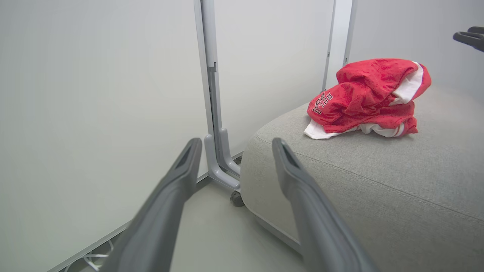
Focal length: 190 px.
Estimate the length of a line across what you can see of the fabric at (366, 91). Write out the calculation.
Actual size: about 15.3 cm
Endpoints: (366, 60), (368, 132)
Size in the image = sqrt((368 - 366)^2 + (132 - 60)^2) = 72 px
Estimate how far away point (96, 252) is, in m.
0.540
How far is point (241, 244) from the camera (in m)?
0.567
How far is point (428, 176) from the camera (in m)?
0.283
